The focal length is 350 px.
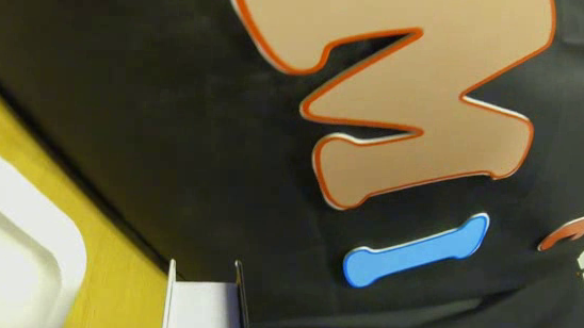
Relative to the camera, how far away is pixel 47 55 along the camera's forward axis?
10.29 inches

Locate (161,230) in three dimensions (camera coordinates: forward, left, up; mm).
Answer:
(455, 187, -106)

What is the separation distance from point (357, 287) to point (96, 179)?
513 millimetres

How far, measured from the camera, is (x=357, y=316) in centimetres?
73.4

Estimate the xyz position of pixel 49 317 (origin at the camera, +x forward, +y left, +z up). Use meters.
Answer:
(0.137, 0.134, -0.094)

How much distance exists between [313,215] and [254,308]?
0.34m

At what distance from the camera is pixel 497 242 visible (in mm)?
568

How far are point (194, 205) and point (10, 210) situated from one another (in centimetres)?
28.9

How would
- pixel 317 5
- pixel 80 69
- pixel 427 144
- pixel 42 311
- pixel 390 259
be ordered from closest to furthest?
pixel 42 311 < pixel 317 5 < pixel 80 69 < pixel 427 144 < pixel 390 259

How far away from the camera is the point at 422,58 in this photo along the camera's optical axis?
27.5 cm

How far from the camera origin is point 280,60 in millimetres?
270

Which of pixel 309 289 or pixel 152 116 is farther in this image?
pixel 309 289

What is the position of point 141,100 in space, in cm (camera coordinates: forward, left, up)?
(30.9, 14.2, 7.7)

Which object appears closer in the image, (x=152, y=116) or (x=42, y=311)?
(x=42, y=311)

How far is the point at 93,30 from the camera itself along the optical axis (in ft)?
0.82

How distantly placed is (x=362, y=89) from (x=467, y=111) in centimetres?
12.6

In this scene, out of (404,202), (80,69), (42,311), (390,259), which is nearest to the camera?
(42,311)

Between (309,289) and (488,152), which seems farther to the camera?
(309,289)

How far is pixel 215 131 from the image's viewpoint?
0.34m

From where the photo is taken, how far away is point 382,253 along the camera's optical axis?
53.9 cm

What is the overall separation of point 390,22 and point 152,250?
0.50 metres

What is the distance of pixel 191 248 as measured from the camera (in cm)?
49.1

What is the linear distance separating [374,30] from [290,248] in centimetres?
37.4
